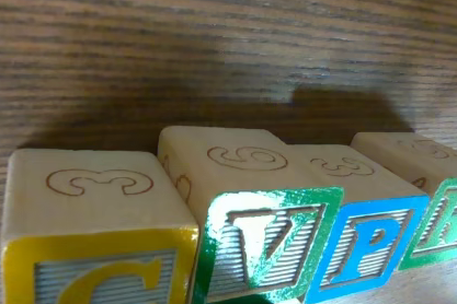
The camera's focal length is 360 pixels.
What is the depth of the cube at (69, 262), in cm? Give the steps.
Real size ≈ 2.9 cm
Endpoints: (1, 262), (192, 262)
Apparent size = 192 - 1 = 191 px
Depth = focal length * real size / apparent size = 360 * 2.9 / 191 = 5.5 cm
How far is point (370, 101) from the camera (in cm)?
10.5
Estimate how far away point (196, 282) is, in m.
0.068
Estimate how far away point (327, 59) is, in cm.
9.1
